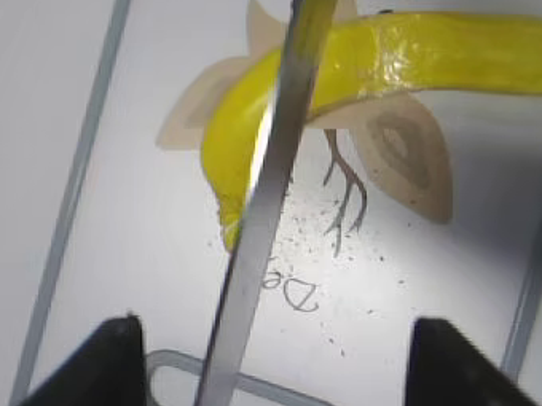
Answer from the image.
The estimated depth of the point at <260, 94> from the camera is 0.332 meters.
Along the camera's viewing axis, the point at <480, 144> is 0.343 meters out.
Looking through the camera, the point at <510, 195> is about 0.342 meters away.
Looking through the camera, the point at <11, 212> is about 0.400 meters away.
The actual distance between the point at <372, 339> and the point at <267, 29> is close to 0.151 meters.
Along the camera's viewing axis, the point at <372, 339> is 0.359 meters out.
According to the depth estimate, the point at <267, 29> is 0.361 meters from the camera.
